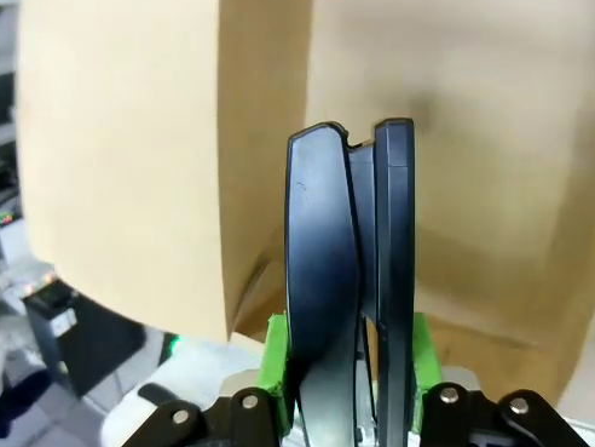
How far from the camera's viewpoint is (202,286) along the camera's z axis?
0.783ft

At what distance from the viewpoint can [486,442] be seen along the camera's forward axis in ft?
0.291

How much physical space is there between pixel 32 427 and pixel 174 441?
13.269ft

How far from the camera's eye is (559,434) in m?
0.079

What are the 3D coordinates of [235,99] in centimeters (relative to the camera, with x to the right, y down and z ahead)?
(-3.0, -5.9, 20.4)

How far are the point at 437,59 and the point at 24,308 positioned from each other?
191.7 cm

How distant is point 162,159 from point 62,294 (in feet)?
5.747

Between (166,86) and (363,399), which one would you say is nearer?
(363,399)

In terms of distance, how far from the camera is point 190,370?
0.436 m

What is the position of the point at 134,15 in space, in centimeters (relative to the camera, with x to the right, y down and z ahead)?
(-8.2, -10.3, 19.4)

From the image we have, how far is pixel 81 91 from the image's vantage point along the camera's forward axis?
0.230 metres

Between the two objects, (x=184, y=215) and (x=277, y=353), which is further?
(x=184, y=215)

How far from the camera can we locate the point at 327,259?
116 millimetres

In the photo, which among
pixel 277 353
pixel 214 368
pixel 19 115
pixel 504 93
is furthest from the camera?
pixel 214 368

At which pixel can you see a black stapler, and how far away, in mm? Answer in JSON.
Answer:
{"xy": [351, 299], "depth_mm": 117}

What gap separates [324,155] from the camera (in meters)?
0.111

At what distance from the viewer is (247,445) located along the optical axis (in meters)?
0.088

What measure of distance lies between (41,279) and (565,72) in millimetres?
2102
